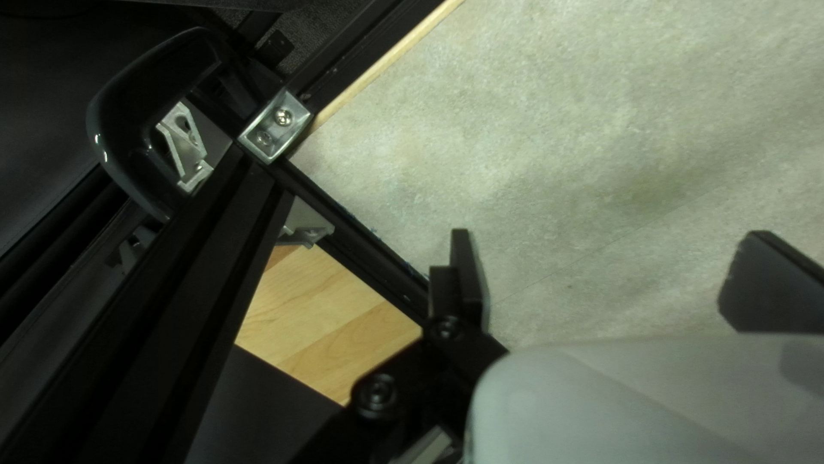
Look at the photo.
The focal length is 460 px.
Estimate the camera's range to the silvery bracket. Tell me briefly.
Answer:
9.0 in from the camera.
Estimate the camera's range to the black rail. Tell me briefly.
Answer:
10.5 in from the camera.
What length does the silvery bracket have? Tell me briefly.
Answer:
Somewhere around 1.4 in.
